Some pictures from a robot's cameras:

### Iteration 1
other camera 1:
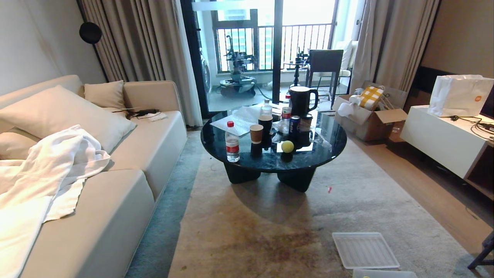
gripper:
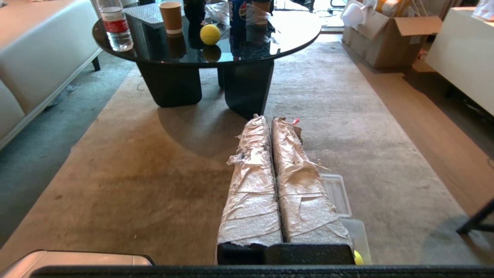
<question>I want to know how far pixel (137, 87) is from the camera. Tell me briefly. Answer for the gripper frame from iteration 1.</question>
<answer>It's roughly 1.49 m from the lens.</answer>
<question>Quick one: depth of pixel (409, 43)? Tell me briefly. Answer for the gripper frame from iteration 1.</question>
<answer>1.60 m.</answer>

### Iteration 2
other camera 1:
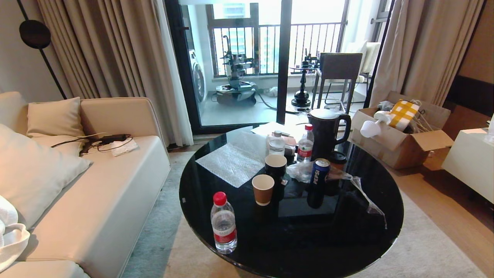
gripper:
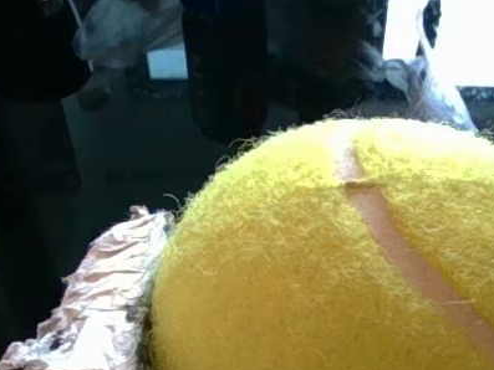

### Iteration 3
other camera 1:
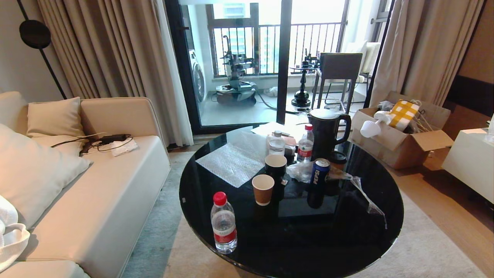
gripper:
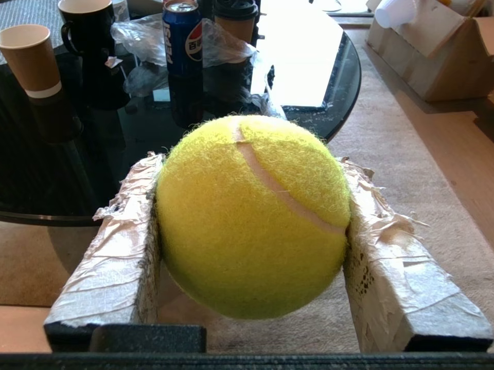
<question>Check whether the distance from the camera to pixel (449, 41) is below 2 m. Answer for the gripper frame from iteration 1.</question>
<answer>Yes.</answer>
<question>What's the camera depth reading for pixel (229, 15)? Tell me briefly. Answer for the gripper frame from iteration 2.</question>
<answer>Maybe 0.62 m.</answer>
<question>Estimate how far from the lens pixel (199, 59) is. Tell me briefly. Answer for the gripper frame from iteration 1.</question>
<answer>Somewhere near 0.77 m.</answer>
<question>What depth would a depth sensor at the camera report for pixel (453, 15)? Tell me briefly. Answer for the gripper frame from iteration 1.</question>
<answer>Close to 1.32 m.</answer>
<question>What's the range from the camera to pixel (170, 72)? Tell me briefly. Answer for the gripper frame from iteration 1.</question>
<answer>Approximately 1.18 m.</answer>
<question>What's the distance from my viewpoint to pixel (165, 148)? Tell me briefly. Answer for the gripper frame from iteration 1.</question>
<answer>Approximately 1.10 m.</answer>
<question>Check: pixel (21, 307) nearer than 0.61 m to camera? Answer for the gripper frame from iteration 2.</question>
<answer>Yes.</answer>
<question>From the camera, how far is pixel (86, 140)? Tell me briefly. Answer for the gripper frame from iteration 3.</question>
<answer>Roughly 0.47 m.</answer>
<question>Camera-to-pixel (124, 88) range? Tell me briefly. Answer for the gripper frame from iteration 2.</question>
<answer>Looks like 0.57 m.</answer>
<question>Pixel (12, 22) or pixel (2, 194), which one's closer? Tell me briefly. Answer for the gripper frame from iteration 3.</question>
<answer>Pixel (2, 194), by the look of it.</answer>
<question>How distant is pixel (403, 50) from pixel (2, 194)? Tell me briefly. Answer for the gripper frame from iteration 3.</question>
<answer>Close to 1.57 m.</answer>
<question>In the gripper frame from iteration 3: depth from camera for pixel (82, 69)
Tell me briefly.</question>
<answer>It's 0.60 m away.</answer>
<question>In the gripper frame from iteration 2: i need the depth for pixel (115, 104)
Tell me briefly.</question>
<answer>Around 0.56 m.</answer>
